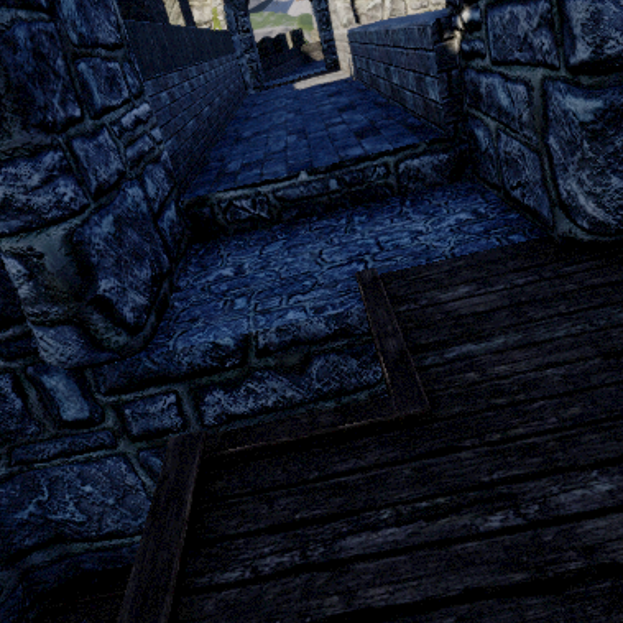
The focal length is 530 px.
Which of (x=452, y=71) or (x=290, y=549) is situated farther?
(x=452, y=71)

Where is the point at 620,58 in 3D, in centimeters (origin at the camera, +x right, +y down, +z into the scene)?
(154, -127, 251)

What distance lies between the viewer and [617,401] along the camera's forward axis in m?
2.23

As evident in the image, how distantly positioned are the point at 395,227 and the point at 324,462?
8.31ft

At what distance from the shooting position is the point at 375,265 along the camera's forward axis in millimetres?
3862

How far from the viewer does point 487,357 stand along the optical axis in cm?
265

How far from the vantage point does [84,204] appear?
2.95 meters

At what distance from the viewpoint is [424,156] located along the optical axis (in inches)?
190

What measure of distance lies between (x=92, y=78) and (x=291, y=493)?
295cm

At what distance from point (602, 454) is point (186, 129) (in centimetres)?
536

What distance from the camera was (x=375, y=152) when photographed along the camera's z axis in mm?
4865

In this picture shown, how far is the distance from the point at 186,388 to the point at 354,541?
197cm

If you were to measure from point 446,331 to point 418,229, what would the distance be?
5.02ft

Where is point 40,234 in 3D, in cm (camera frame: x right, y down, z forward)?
(-148, -43, 279)

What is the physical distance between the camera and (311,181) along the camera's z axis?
490cm

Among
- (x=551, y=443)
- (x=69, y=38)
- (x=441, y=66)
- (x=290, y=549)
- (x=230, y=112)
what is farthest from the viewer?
(x=230, y=112)

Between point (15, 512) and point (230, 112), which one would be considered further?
point (230, 112)

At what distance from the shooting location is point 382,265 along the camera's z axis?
3.84 meters

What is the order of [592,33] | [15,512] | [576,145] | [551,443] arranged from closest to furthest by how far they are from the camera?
[551,443], [592,33], [576,145], [15,512]

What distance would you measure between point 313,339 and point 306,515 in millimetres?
1511

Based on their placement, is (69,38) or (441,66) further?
(441,66)

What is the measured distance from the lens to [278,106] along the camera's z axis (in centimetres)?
998

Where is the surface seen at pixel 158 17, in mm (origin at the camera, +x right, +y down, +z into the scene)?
(-2591, -4983, 8213)
